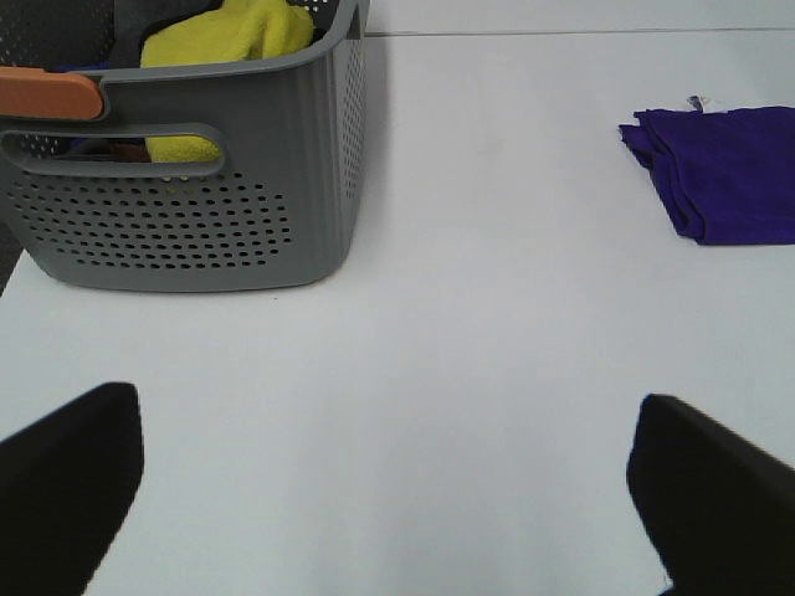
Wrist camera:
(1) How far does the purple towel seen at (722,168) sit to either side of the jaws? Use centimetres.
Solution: My estimate is 25.1 centimeters right.
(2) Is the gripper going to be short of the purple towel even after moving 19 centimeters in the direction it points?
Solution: yes
